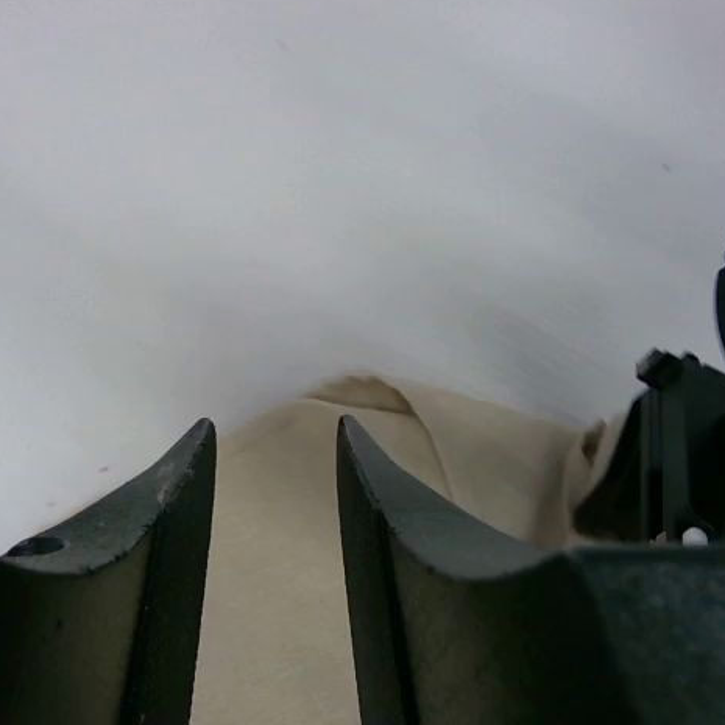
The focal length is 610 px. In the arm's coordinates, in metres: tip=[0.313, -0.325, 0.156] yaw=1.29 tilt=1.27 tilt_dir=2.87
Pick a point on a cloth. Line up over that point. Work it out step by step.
Cloth: at (275, 663)
Spot straight below the gripper: (285, 512)
Error right in the image ≈ -0.005 m
Error up in the image ≈ -0.064 m
Image right, in the arm's axes = (cos(yaw), sin(yaw)) = (cos(1.29), sin(1.29)) = (0.277, 0.961)
Image up, in the arm's axes = (-sin(yaw), cos(yaw)) = (-0.961, 0.277)
Move = error right * image right + error up * image up = -0.005 * (0.277, 0.961) + (-0.064) * (-0.961, 0.277) = (0.060, -0.023) m
Goal = tip + move = (0.313, -0.325) + (0.060, -0.023) = (0.373, -0.348) m
Length of the move = sqrt(0.060^2 + (-0.023)^2) = 0.064 m
Lined up before the move (within 0.02 m)? 0.064 >= 0.02, so no
